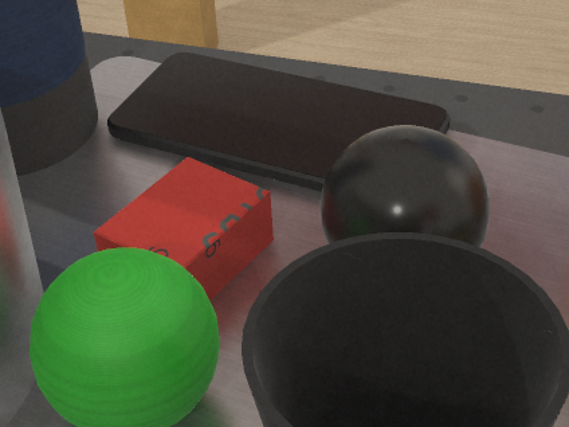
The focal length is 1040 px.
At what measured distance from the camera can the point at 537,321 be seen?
0.30 meters

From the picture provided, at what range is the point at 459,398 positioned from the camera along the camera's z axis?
0.34 m

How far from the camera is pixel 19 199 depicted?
1.240 feet

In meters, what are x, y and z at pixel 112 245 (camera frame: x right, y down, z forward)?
(-0.070, 0.013, 0.416)

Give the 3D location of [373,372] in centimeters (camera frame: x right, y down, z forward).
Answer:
(3.0, 5.3, 34.8)

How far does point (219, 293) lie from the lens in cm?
42.9

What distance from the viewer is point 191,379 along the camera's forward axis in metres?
0.34

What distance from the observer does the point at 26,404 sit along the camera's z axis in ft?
1.27

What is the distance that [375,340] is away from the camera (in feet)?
1.12

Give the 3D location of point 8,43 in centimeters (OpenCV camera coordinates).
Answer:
(-12.2, -7.5, 45.3)

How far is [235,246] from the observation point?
427 millimetres

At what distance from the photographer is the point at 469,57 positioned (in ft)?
7.11
